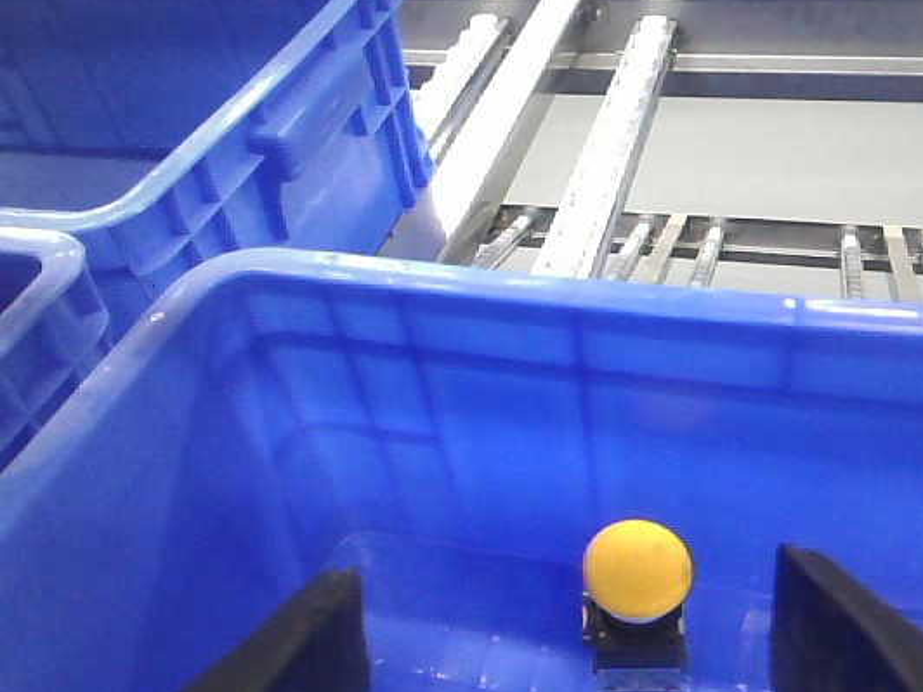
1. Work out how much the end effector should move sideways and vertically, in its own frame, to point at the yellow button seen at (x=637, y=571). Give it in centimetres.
Right by 2.7 cm, then down by 8.8 cm.
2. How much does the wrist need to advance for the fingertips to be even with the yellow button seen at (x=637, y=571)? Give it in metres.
0.151 m.
